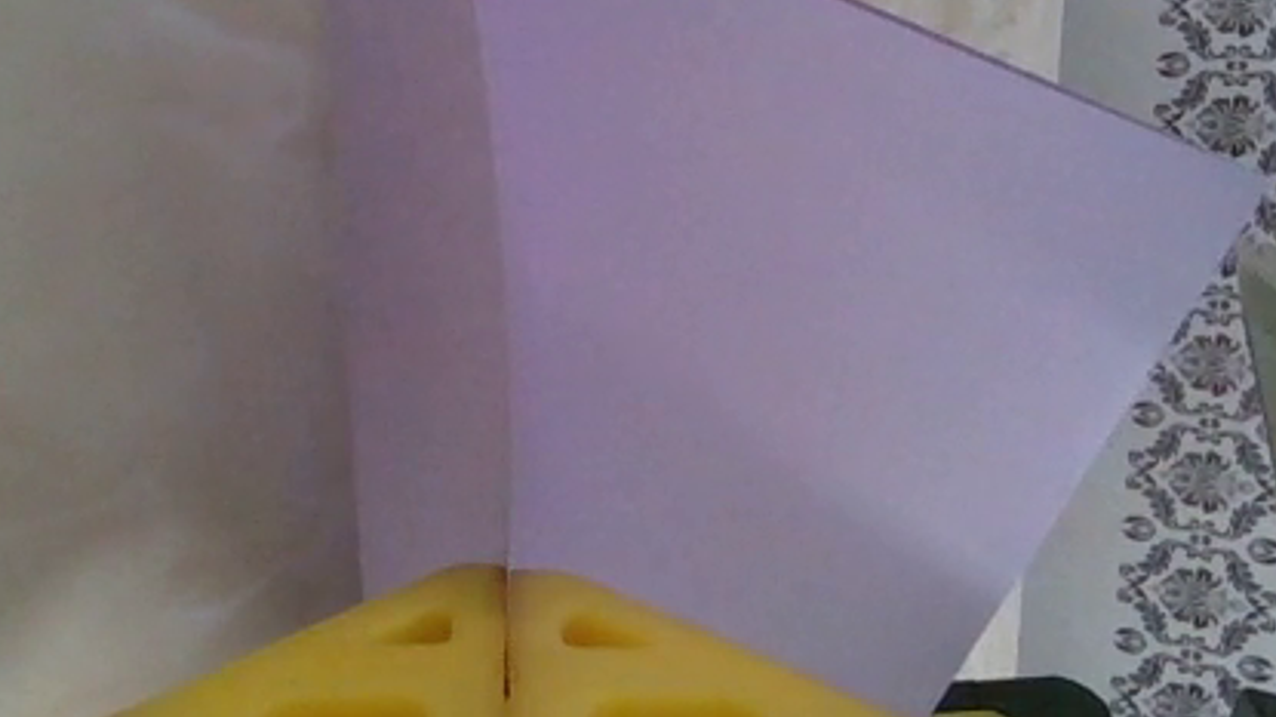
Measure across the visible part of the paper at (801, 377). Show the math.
Real size ≈ 7.8 cm
Endpoints: (335, 111), (1054, 521)
Size in pixels = √((1054 - 335)² + (521 - 111)²) = 828 px
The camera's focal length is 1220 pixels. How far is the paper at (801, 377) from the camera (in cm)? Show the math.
Depth = focal length × real size / size in pixels = 1220 × 7.8 / 828 = 11.5 cm
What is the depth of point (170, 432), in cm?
11.0
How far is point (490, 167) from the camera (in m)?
0.108
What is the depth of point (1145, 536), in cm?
60.6
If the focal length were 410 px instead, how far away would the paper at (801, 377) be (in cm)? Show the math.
Depth = focal length × real size / size in pixels = 410 × 7.8 / 828 = 3.9 cm
